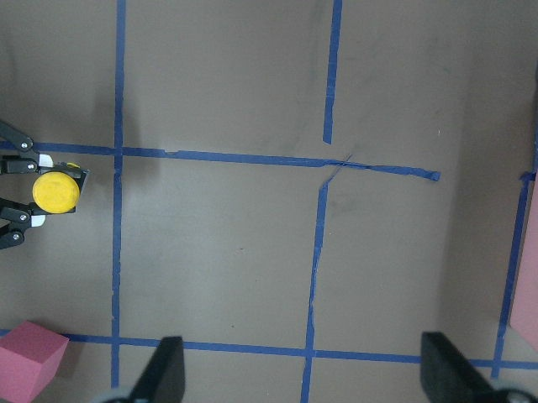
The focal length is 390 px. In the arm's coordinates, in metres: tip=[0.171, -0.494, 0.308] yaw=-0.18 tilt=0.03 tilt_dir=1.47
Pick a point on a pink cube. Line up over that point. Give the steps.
Pink cube: pixel (32, 350)
Going straight down, the gripper lands at: (283, 232)
Offset right in the picture: about -0.291 m
Offset up in the picture: about -0.124 m
Picture right, in the arm's axes = (cos(yaw), sin(yaw)) = (cos(-0.18), sin(-0.18)) = (0.984, -0.179)
Picture up, in the arm's axes = (-sin(yaw), cos(yaw)) = (0.179, 0.984)
Move = offset right * picture right + offset up * picture up = -0.291 * (0.984, -0.179) + (-0.124) * (0.179, 0.984) = (-0.309, -0.070) m
Target = tip + move = (0.171, -0.494) + (-0.309, -0.070) = (-0.138, -0.564) m
Length of the move = sqrt((-0.309)^2 + (-0.070)^2) = 0.317 m
Lined up already (within 0.02 m)? 0.317 >= 0.02, so no
